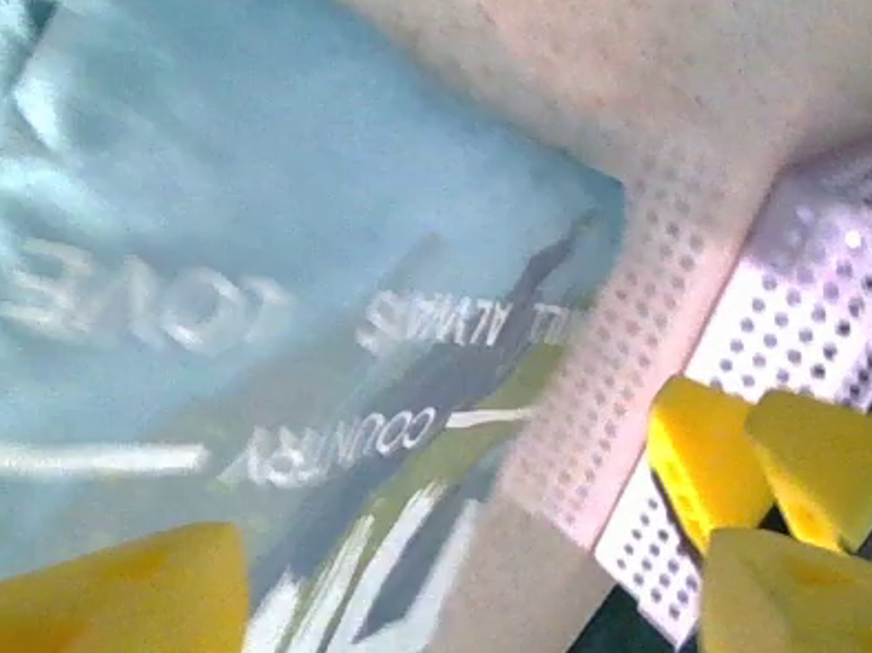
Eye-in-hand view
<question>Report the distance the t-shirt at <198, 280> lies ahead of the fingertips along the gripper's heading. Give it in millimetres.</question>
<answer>50 millimetres.</answer>
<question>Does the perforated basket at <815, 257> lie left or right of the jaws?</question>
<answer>Right.</answer>
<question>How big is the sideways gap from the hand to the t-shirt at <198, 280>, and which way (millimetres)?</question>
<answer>Left by 43 millimetres.</answer>
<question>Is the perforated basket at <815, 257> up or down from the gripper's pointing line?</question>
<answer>Down.</answer>
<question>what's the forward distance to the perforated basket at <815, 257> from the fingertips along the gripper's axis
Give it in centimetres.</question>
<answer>34.1 centimetres.</answer>
